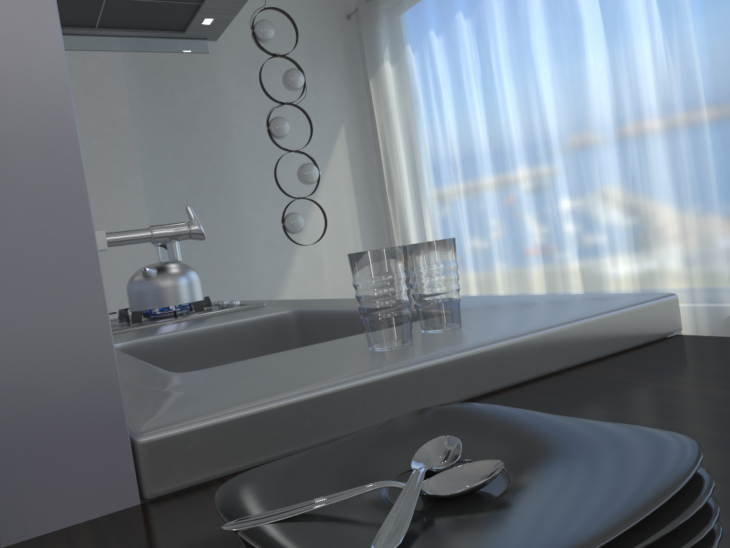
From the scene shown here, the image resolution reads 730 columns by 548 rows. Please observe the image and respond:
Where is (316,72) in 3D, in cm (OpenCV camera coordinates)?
(-41, -171, 537)

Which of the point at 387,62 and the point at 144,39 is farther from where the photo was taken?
the point at 387,62

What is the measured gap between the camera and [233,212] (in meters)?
4.96

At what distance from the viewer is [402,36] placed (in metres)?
4.94

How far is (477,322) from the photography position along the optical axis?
86 centimetres

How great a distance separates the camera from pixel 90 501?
1.63ft

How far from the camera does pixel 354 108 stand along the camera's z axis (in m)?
5.54

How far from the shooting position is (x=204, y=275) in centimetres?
483

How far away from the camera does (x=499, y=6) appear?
12.9ft

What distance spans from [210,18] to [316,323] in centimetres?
155

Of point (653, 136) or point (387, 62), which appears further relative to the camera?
point (387, 62)

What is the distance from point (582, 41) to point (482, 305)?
299 cm

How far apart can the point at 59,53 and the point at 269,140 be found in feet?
15.6

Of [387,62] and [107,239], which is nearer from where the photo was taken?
[107,239]

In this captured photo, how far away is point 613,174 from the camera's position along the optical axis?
3.41 meters

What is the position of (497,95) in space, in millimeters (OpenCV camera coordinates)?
(869, -1168, 4134)

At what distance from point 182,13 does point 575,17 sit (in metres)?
2.21

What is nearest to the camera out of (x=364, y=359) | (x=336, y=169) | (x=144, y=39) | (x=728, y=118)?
(x=364, y=359)

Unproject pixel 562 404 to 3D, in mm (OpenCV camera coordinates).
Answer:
(192, 126, 612)

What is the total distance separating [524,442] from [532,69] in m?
3.82

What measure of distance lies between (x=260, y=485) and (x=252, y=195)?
15.7 ft

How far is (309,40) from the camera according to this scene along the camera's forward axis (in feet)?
17.6

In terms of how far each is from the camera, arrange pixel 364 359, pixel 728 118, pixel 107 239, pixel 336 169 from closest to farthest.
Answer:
pixel 364 359, pixel 107 239, pixel 728 118, pixel 336 169
